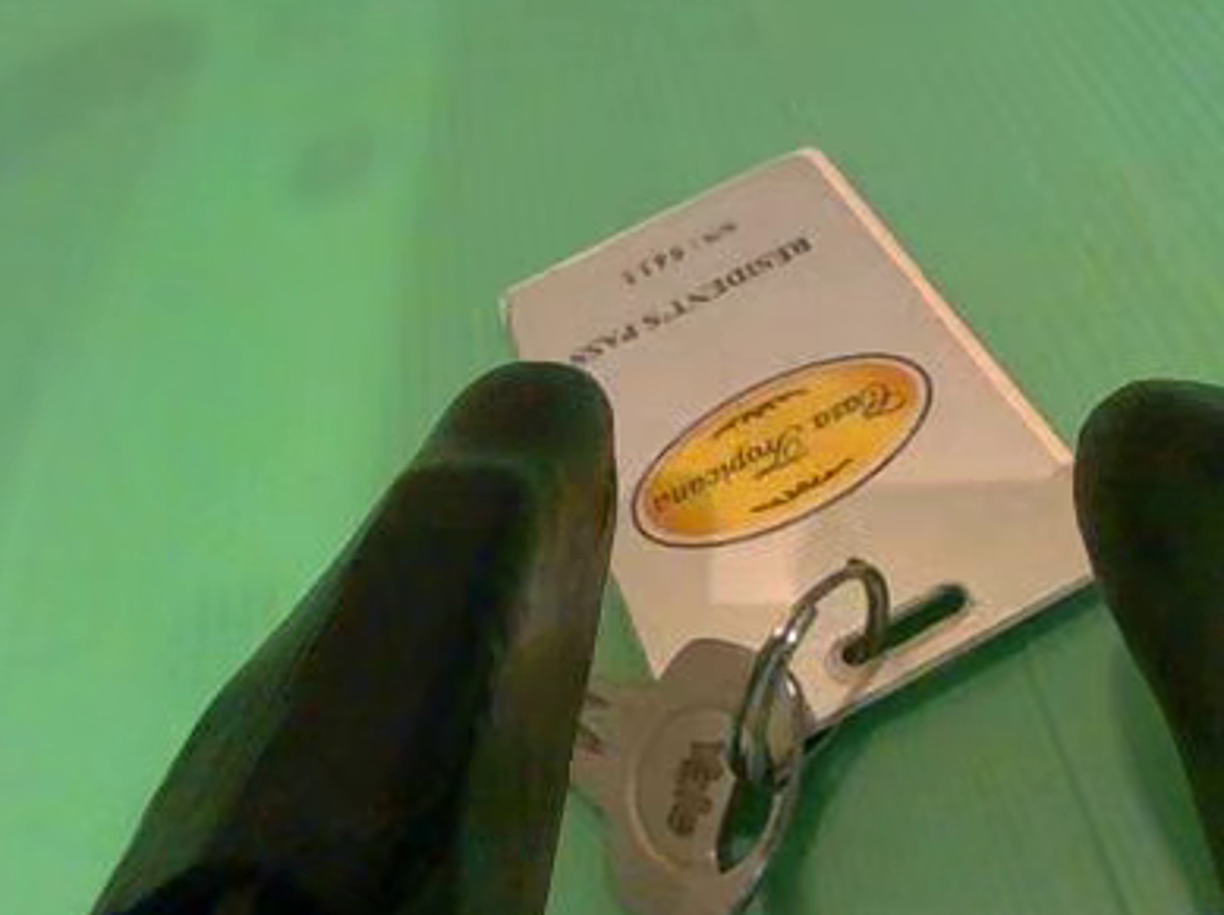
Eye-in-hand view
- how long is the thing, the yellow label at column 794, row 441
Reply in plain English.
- Around 1.6 in long.
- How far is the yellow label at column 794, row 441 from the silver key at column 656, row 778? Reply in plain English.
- That's roughly 1.8 in.
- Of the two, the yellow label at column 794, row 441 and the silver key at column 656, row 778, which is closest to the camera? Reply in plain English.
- The silver key is closest.
